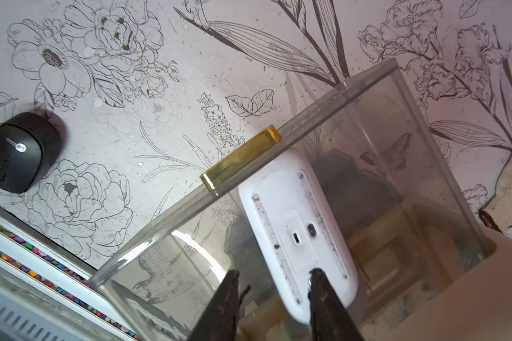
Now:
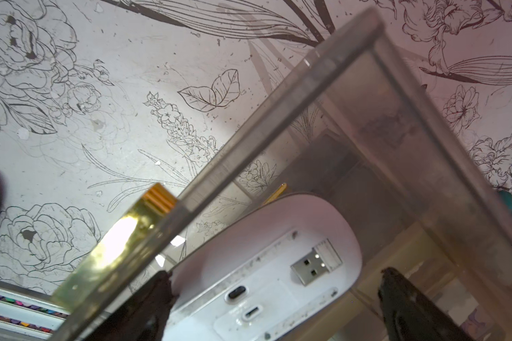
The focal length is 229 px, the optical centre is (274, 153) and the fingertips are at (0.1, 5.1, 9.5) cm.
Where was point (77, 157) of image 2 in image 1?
[133, 130]
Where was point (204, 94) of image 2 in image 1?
[245, 103]
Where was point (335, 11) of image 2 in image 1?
[352, 65]
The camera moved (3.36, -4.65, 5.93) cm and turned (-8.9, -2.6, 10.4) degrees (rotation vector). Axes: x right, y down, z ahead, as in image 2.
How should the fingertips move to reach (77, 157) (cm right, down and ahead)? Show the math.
Same point in image 1: (133, 130)
Lens distortion: small
Corrected for the turn = (133, 130) rotated by (8.9, 2.6, -10.4) degrees = (139, 120)
Parallax in x = 139 − 77 = 62 px
Pixels from centre = 139 − 274 = -135 px
Depth = (focal length × move right − pixels from centre × move ahead) / parallax = (229 × 3.36 − (-135) × 5.93) / 62 = (769.44 − (-800.55)) / 62 = 1569.99 / 62 = 25.3 cm
Right of the camera = (x − centre x) × depth / focal length = (77 − 274) × 25.3 / 229 = -21.8 cm
Down from the camera = (y − centre y) × depth / focal length = (157 − 153) × 25.3 / 229 = 0.4 cm
Offset = (right, down, depth) − fingertips = (-21.8, 0.4, 25.3) − (0.1, 5.1, 9.5) = (-21.9, -4.7, 15.8) cm
Between the fingers? no
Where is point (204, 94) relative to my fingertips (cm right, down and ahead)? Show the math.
Same point in image 1: (245, 103)
Lens distortion: small
Corrected for the turn = (245, 103) rotated by (8.9, 2.6, -10.4) degrees = (242, 70)
Parallax in x = 242 − 204 = 38 px
Pixels from centre = 242 − 274 = -32 px
Depth = (focal length × move right − pixels from centre × move ahead) / parallax = (229 × 3.36 − (-32) × 5.93) / 38 = (769.44 − (-189.76)) / 38 = 959.2 / 38 = 25.2 cm
Right of the camera ≈ -7.7 cm
Down from the camera ≈ -6.0 cm
Offset = (right, down, depth) − fingertips = (-7.7, -6.0, 25.2) − (0.1, 5.1, 9.5) = (-7.8, -11.1, 15.7) cm
Between the fingers? no
